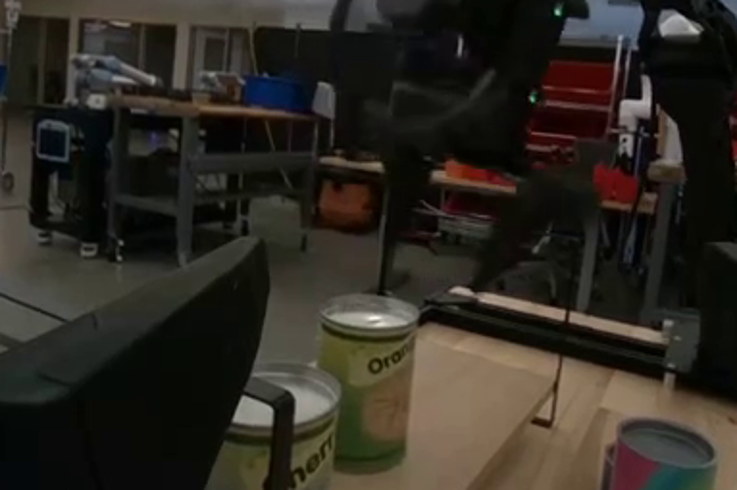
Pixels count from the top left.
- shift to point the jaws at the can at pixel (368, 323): left: 0.056 m and down: 0.165 m
